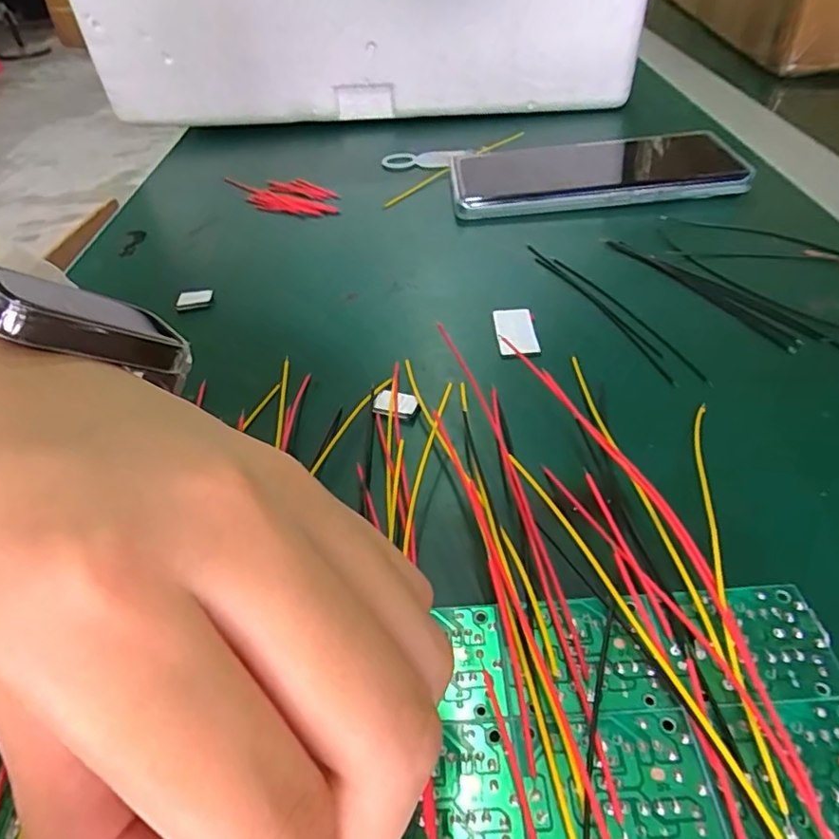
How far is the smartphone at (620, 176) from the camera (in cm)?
33.6
